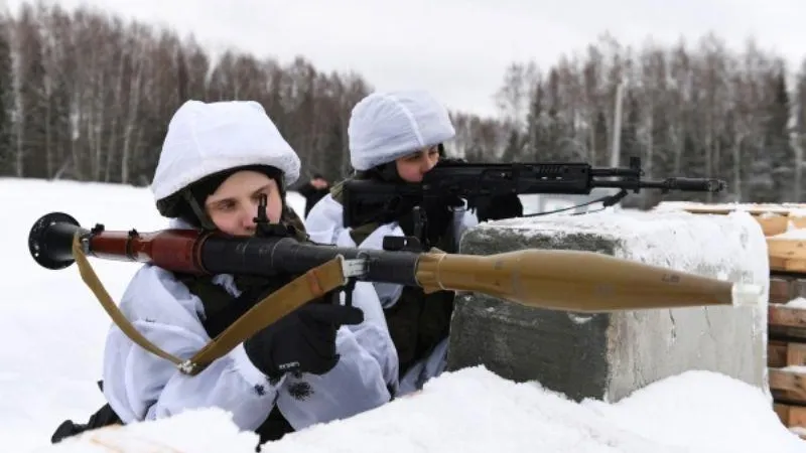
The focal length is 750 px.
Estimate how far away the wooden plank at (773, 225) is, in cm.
332.8
